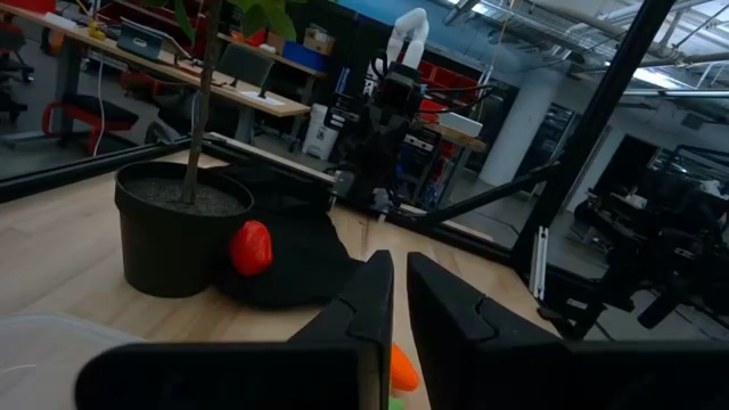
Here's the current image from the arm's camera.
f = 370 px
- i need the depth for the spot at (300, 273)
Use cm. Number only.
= 46.7
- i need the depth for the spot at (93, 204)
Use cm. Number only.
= 45.9
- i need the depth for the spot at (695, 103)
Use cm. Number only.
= 473.2
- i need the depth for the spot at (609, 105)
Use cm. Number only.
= 68.6
